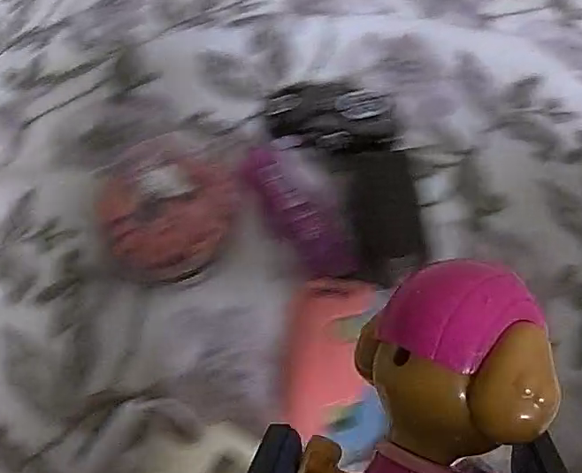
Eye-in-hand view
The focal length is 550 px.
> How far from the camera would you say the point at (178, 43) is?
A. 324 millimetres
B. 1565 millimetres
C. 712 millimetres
A
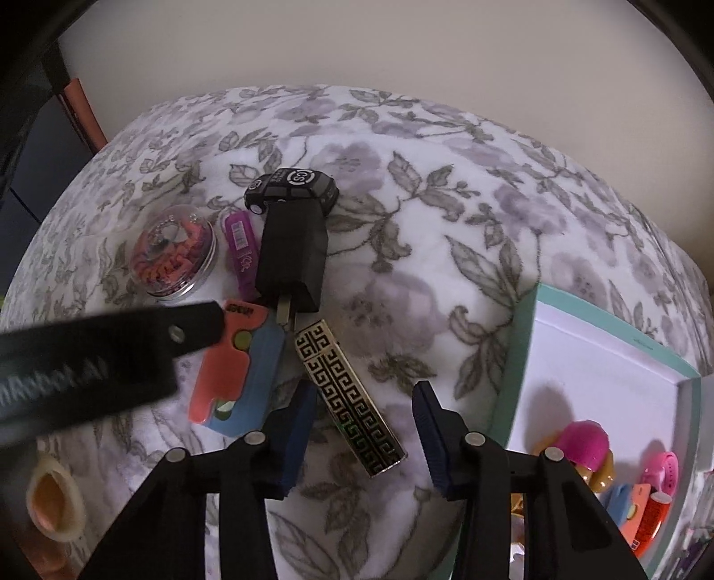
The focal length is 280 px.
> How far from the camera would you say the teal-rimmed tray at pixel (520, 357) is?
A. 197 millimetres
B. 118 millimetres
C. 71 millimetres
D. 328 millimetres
B
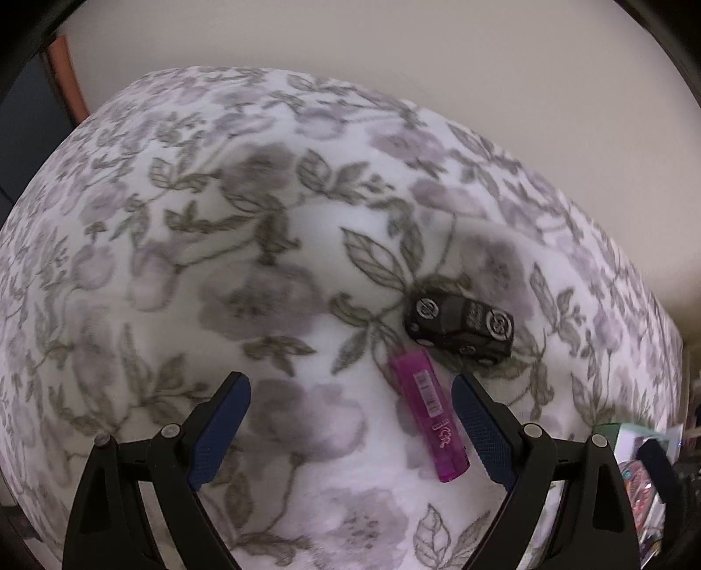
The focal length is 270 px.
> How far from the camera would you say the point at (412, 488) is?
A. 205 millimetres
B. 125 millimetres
B
